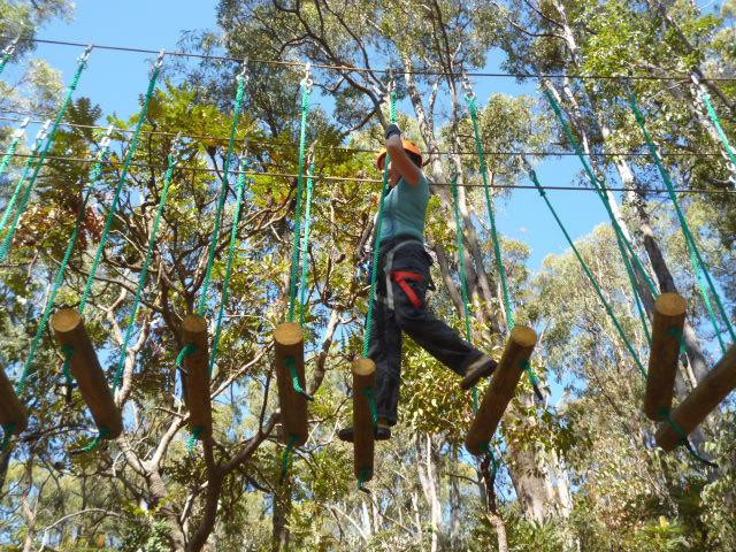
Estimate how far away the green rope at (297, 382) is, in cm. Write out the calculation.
Edge pixels: (288, 357), (310, 401)
Actual size ~ 17.4 cm
Apparent size = sqrt((310 - 288)**2 + (401 - 357)**2) = 49 px
Focal length ~ 670 px
Distance = focal length * actual size / apparent size = 670 * 17.4 / 49 = 237.9 cm
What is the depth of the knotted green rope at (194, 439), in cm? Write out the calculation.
Edge pixels: (198, 428), (188, 453)
Actual size ~ 10.9 cm
Apparent size = sqrt((198 - 188)**2 + (453 - 428)**2) = 27 px
Distance = focal length * actual size / apparent size = 670 * 10.9 / 27 = 270.5 cm
